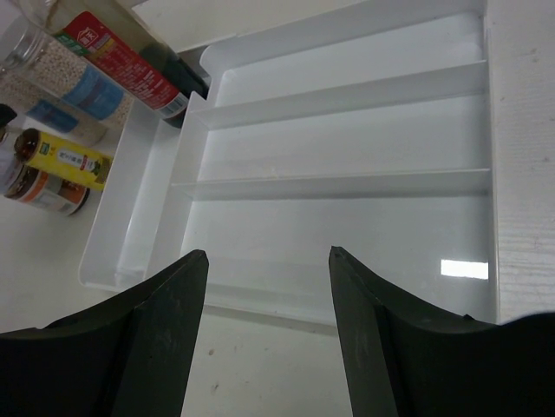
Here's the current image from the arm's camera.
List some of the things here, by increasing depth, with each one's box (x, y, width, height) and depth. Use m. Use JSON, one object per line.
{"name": "glass bottle with red label", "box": [18, 0, 190, 127], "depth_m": 0.276}
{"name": "white plastic tray", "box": [80, 0, 418, 324], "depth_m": 0.286}
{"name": "clear jar with blue label", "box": [0, 17, 133, 112], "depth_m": 0.327}
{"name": "glass spice jar", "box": [4, 163, 86, 52], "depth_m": 0.392}
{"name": "glass spice jar", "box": [0, 68, 107, 79], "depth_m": 0.394}

